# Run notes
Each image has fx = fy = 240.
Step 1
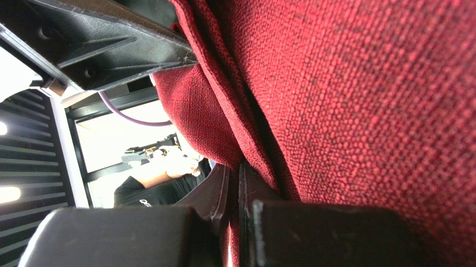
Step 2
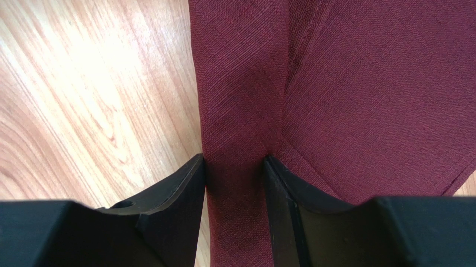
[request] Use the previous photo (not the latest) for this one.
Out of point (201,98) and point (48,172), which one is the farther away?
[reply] Point (48,172).
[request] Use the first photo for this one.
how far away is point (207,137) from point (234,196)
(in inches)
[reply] Roughly 1.4 in.
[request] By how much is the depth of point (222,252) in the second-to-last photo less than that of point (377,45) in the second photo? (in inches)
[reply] 3.3 in.
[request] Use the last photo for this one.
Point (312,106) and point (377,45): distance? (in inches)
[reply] Roughly 2.2 in.
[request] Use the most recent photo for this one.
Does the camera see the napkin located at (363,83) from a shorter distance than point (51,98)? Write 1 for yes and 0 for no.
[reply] 0
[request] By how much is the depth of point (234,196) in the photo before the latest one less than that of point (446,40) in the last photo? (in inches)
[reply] 1.8 in.
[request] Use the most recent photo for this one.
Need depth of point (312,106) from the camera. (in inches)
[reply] Roughly 6.0 in.
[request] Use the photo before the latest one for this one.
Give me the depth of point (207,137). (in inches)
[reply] Roughly 4.9 in.
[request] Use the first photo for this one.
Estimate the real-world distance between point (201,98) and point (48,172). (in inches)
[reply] Roughly 165.8 in.
